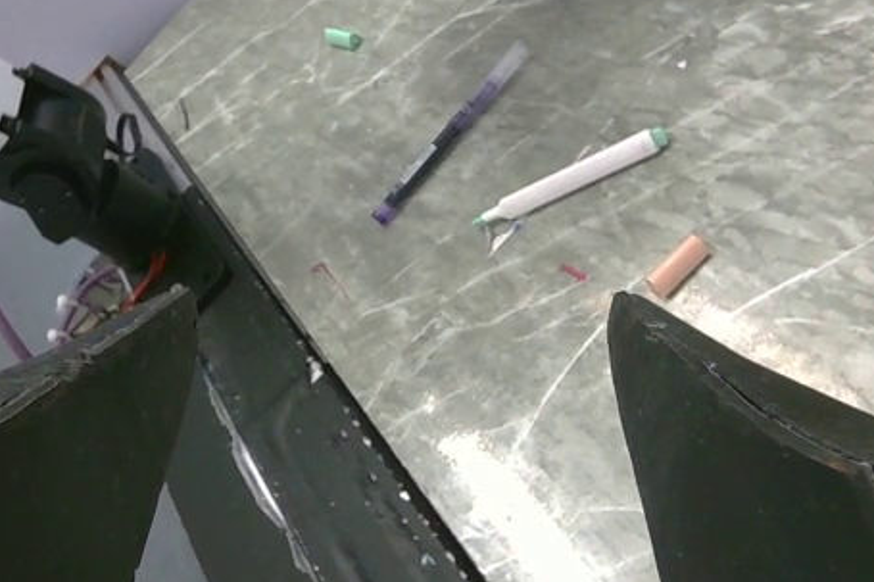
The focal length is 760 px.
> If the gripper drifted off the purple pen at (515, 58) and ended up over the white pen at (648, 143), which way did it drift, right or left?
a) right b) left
a)
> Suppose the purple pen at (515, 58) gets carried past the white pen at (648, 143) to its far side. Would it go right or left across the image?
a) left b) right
b)
